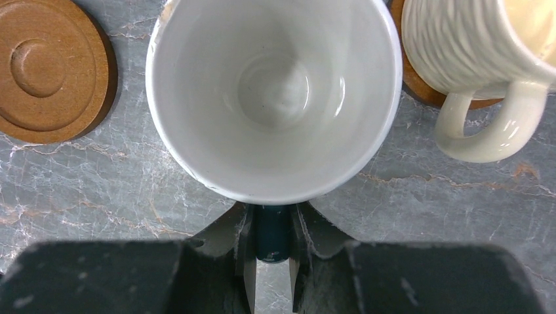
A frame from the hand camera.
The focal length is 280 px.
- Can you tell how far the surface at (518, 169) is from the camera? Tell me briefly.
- 8.2 inches.
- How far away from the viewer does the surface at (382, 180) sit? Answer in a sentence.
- Its depth is about 8.4 inches.
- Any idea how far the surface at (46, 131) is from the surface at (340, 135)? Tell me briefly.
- approx 8.6 inches
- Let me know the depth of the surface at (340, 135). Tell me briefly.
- 4.4 inches, roughly.
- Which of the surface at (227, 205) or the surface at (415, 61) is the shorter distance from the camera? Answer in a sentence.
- The surface at (415, 61) is nearer.
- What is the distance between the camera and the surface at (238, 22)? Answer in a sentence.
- It's 4.6 inches away.
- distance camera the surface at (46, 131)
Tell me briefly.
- Looks like 8.2 inches.
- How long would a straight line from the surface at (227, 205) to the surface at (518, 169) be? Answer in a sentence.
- That's roughly 8.7 inches.
